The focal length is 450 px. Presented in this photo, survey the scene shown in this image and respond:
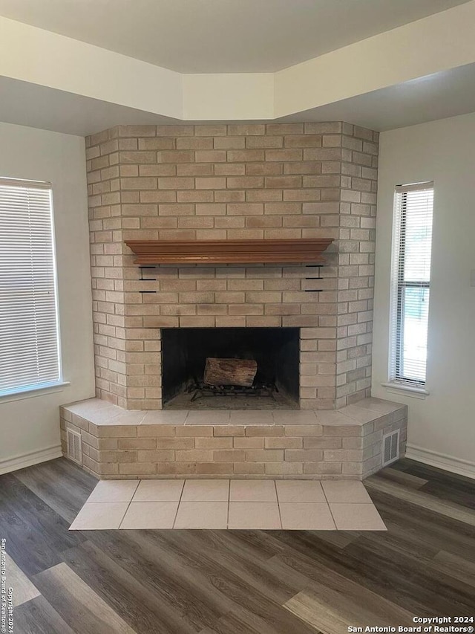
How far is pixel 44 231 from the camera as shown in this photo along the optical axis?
331cm

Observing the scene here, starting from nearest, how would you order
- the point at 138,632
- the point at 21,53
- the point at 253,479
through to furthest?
1. the point at 138,632
2. the point at 21,53
3. the point at 253,479

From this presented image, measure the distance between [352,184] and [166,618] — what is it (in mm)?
2810

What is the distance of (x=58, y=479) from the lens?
3.10 metres

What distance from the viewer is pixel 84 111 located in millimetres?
2830

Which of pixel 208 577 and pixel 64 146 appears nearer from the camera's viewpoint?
pixel 208 577

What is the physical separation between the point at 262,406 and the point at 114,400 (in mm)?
1132

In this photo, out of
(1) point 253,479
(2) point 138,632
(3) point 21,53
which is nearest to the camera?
(2) point 138,632

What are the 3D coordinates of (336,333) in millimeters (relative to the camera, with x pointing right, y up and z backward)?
(714, -118, -3232)

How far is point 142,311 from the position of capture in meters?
3.25

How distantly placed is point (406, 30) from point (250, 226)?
1418mm

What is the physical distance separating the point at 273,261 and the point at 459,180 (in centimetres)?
136

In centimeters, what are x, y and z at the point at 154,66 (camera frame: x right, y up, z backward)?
(-52, 156, -280)

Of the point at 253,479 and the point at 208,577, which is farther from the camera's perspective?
the point at 253,479

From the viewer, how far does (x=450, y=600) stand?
1.96 m

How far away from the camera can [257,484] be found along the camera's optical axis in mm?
2953

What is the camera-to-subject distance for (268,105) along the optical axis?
9.74 feet

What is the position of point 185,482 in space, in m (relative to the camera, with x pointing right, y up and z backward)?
(-0.35, -1.10, -2.99)

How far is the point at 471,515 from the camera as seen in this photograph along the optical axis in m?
2.61

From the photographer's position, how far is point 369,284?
3.44m

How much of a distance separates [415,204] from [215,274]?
1542 mm

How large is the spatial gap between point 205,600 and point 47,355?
216 cm

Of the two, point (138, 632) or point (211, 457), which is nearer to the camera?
point (138, 632)
